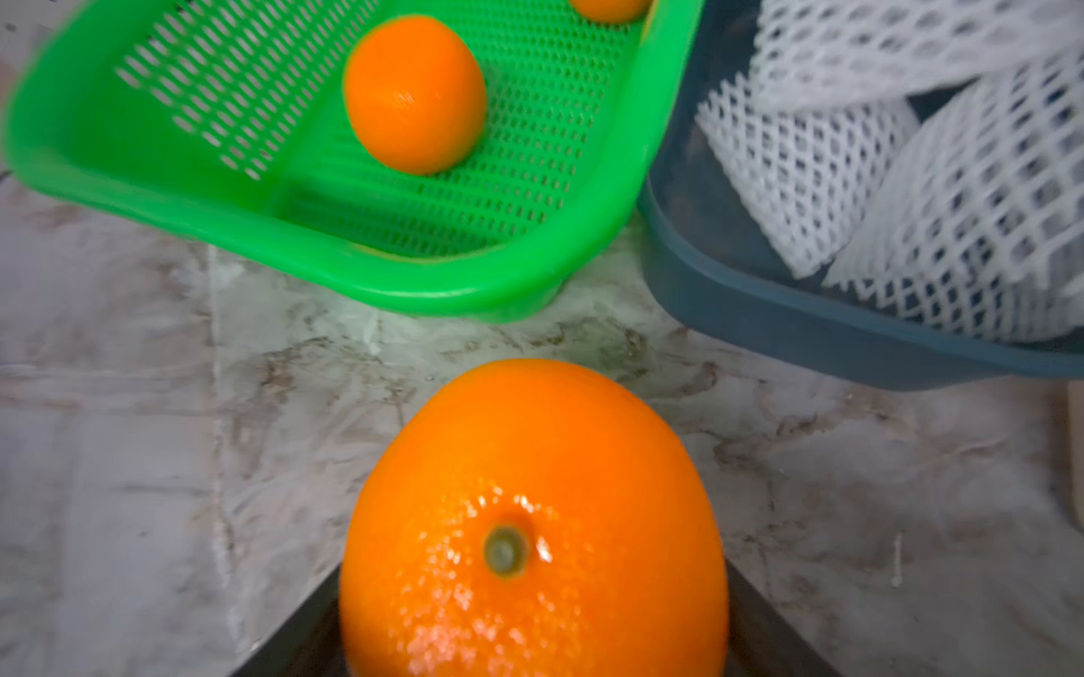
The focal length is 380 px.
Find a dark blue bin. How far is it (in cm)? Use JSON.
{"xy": [717, 276], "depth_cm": 12.1}
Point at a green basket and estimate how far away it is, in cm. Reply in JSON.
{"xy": [178, 118], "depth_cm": 19.8}
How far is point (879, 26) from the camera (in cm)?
13.3
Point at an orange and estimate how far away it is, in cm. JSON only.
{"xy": [536, 546], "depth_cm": 5.7}
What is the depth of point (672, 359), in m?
0.180
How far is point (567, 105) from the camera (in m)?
0.234
